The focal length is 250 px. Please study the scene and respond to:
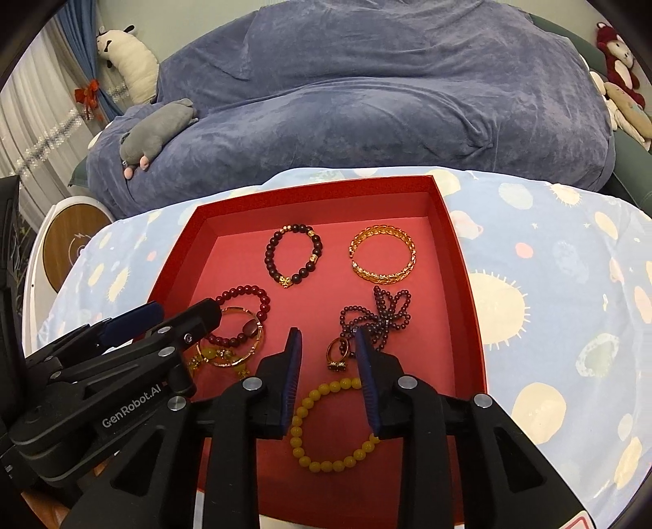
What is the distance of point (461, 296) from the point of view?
0.447ft

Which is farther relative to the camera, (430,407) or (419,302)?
(419,302)

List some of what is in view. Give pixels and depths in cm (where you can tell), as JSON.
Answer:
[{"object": "gold rings", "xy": [336, 353]}, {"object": "orange bead bracelet", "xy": [329, 428]}, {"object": "red tray", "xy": [460, 261], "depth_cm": 13.9}]

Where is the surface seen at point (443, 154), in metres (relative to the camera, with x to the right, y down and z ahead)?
(0.323, -0.334, 0.593)

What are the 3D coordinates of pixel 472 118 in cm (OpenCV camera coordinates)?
(39.6, -42.6, 50.9)

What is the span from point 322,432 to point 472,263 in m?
0.17

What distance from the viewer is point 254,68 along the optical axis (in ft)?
2.69

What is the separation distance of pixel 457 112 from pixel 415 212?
55.1 cm

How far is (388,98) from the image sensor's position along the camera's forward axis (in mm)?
569

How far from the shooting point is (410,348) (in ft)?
0.53

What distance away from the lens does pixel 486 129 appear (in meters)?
0.50

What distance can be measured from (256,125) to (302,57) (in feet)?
1.47

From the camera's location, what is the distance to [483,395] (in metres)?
0.06

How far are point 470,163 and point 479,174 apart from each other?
0.46 metres

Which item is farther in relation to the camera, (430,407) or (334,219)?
(334,219)

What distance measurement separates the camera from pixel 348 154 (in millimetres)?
641

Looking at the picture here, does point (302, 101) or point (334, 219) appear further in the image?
point (302, 101)

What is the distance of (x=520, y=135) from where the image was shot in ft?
1.56
